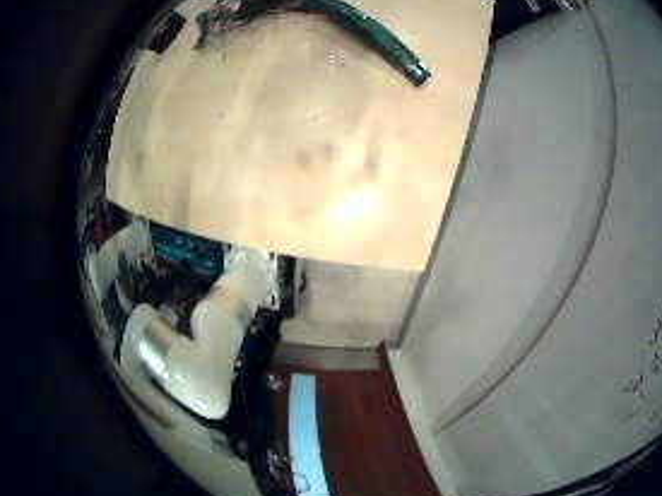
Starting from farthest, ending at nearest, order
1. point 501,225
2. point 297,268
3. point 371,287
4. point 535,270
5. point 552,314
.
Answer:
1. point 371,287
2. point 297,268
3. point 501,225
4. point 535,270
5. point 552,314

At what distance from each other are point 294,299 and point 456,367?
2.944ft

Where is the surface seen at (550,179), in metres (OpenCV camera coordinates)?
(0.707, -0.222, 0.266)

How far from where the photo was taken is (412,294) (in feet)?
4.046

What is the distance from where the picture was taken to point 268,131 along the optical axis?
0.909ft

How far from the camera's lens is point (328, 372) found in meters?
1.340

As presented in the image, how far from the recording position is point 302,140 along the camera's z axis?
27.9cm

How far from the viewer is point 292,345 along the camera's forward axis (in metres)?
1.552

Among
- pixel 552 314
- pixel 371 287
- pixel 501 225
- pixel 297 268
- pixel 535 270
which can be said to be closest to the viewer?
pixel 552 314

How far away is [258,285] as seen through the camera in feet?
1.296

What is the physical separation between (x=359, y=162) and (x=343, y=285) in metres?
1.027

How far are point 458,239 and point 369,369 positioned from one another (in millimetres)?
1255

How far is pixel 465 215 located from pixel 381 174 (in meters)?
0.767

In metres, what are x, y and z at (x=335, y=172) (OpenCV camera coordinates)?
(0.003, -0.127, 0.296)

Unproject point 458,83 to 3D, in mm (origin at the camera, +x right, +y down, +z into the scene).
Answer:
(207, -314, 191)

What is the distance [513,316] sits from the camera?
1.353 feet

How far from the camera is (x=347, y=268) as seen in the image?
1.181m

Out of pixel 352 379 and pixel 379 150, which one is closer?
pixel 379 150

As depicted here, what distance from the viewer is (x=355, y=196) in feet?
1.018

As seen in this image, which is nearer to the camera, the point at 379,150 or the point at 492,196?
the point at 379,150

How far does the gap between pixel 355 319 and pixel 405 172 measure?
127.2 cm

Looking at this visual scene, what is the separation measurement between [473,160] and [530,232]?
566 mm
